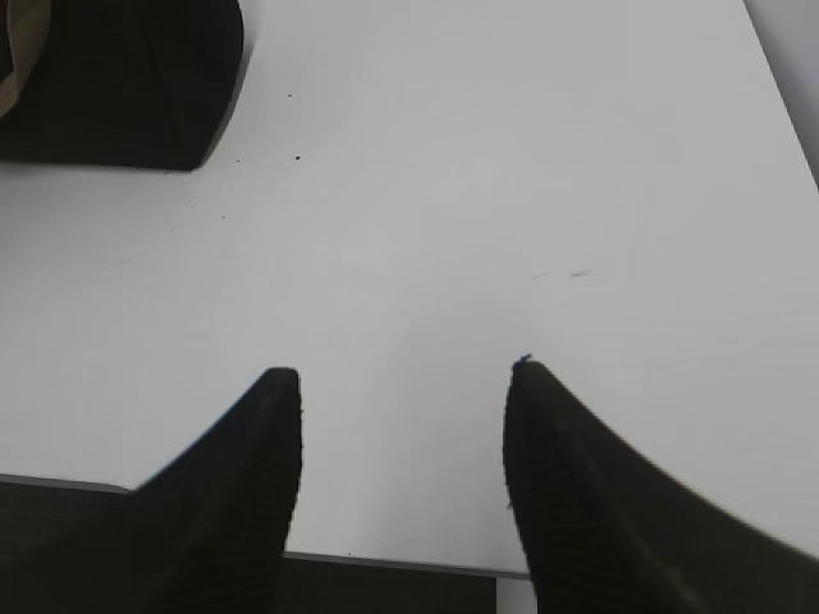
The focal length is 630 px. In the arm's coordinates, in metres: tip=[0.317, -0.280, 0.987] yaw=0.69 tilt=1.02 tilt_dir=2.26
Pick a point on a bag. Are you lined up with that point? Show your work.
Bag: pixel (18, 45)
Spot straight below the gripper: (396, 593)
Offset right in the picture ≈ -0.196 m
Offset up in the picture ≈ 0.243 m
Picture right, in the arm's axes = (cos(yaw), sin(yaw)) = (cos(0.69), sin(0.69)) = (0.771, 0.637)
Picture up, in the arm's axes = (-sin(yaw), cos(yaw)) = (-0.637, 0.771)
Move = offset right × picture right + offset up × picture up = -0.196 × (0.771, 0.637) + 0.243 × (-0.637, 0.771) = (-0.306, 0.063) m
New position = tip + move = (0.317, -0.280) + (-0.306, 0.063) = (0.011, -0.217) m
Length of the move = √((-0.306)² + 0.063²) = 0.312 m
Lined up (within 0.02 m)? 0.312 ≥ 0.02, so no
